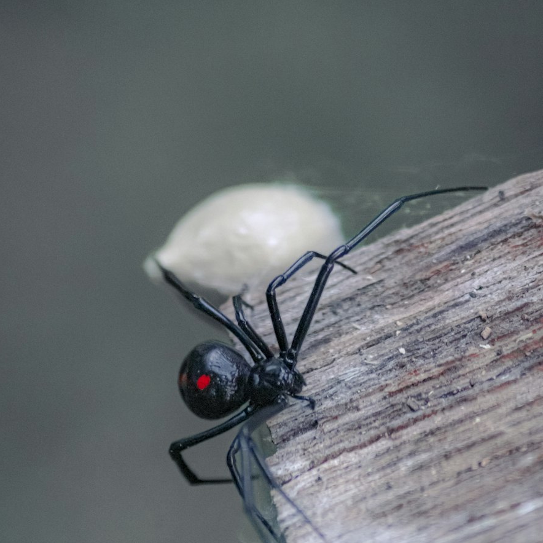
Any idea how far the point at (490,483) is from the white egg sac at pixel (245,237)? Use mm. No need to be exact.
Approximately 31 mm.
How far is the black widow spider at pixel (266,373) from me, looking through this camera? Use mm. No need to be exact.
65 mm, roughly.
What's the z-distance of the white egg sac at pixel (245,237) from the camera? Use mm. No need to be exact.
Looks like 76 mm.
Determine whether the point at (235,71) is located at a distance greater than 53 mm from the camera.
yep
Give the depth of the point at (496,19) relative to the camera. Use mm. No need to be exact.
Its depth is about 95 mm.
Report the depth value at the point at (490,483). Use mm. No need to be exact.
Around 53 mm.
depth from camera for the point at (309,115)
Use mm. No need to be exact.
Looks like 99 mm.
